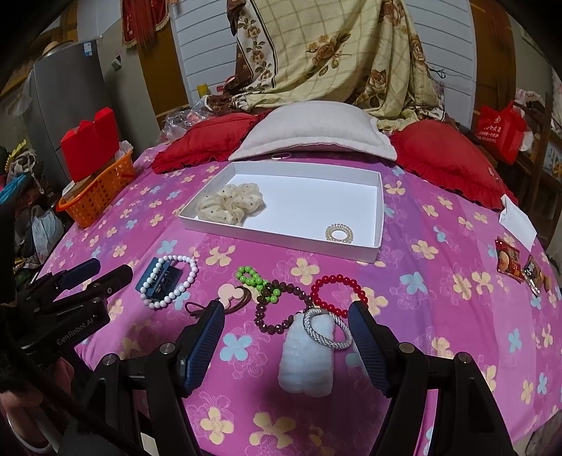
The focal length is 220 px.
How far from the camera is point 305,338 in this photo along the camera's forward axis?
0.188 metres

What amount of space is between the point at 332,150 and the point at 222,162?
0.305 metres

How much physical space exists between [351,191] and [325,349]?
1.016 feet

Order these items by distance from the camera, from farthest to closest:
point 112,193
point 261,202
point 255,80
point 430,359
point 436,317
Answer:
1. point 255,80
2. point 112,193
3. point 261,202
4. point 436,317
5. point 430,359

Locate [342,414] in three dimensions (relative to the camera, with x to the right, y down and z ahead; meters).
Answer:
(0.058, 0.160, 0.159)

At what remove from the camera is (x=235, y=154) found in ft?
1.742

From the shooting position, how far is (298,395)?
180 mm

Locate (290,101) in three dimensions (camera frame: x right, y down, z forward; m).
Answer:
(0.033, -0.645, 0.783)

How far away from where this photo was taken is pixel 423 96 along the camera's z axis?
2.179 ft

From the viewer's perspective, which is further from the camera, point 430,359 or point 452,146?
point 452,146

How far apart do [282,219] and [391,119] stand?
0.898 m

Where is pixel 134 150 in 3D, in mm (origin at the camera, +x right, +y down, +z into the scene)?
(-1301, -864, 1420)

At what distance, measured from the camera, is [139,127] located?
1245 mm

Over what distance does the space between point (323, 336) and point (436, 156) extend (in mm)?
493

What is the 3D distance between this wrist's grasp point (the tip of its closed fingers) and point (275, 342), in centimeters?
11.5

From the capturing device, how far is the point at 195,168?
571 millimetres

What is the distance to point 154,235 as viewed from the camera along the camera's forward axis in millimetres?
383

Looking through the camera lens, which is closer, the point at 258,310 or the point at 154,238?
the point at 258,310

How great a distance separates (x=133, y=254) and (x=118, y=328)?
16.2 cm

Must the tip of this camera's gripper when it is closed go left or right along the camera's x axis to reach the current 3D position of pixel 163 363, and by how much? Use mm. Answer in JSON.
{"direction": "left", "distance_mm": 45}

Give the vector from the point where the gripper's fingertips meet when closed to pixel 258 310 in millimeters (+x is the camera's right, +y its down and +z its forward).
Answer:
(-29, 34, 111)

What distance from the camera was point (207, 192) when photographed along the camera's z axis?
42.1 cm

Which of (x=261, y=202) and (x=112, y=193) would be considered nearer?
(x=261, y=202)

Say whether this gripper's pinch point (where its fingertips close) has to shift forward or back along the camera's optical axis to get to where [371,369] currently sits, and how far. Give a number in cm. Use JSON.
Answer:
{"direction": "back", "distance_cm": 5.7}

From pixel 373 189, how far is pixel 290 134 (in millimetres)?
249

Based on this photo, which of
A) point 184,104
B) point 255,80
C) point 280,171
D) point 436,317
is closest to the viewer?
point 436,317

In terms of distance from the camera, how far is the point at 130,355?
0.216 meters
